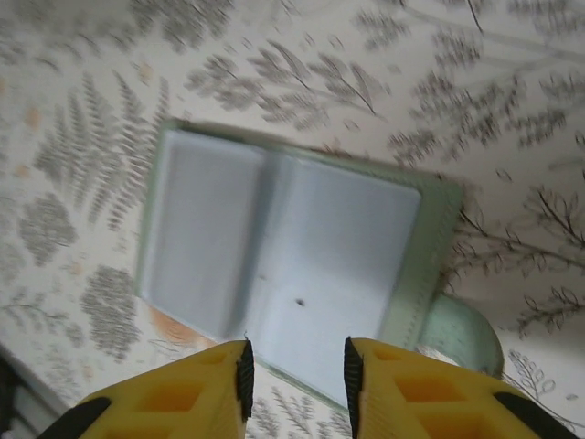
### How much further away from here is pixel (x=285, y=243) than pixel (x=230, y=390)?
about 9.6 cm

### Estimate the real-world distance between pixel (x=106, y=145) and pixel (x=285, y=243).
about 14.6 cm

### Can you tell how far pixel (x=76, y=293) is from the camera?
about 24.8 cm

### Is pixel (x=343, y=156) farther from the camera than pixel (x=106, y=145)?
no

